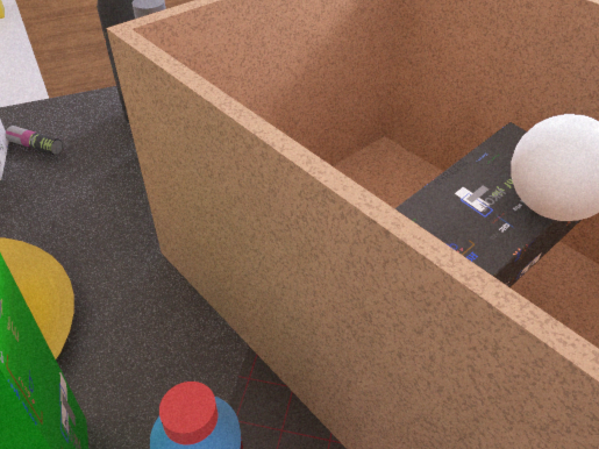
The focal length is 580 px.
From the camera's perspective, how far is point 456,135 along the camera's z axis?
0.58 metres

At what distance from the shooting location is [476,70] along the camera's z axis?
52.4 cm

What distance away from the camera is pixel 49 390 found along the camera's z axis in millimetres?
338

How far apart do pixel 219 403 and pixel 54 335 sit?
18.9cm

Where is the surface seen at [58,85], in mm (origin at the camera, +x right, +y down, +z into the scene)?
(-663, -383, 1603)

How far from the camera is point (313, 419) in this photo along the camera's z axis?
16.64 inches

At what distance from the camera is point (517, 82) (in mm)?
497

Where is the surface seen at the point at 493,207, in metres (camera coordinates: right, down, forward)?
(0.131, -0.011, 0.388)

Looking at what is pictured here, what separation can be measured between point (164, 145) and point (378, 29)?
264 millimetres

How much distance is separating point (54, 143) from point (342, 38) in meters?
0.34

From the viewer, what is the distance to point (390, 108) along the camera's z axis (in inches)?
25.09

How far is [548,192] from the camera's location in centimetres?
34.2

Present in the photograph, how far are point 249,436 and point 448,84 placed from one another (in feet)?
1.20

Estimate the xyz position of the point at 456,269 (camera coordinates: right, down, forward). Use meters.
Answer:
(0.063, 0.018, 0.232)

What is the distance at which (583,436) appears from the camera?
214 mm

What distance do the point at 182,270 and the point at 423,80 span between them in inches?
11.86

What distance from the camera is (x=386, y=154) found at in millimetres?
642

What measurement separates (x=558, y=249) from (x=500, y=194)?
0.18 meters
